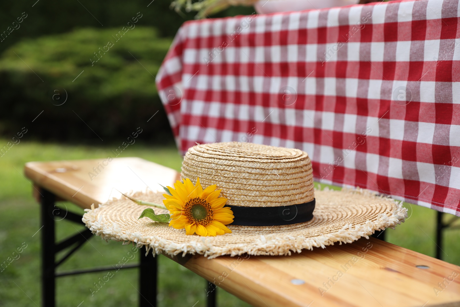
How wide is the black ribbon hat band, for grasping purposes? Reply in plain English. It measures about 24 mm.
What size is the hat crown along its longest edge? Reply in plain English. Probably 173 mm.
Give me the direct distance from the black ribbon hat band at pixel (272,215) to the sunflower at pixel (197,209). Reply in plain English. Estimated: 100 mm.
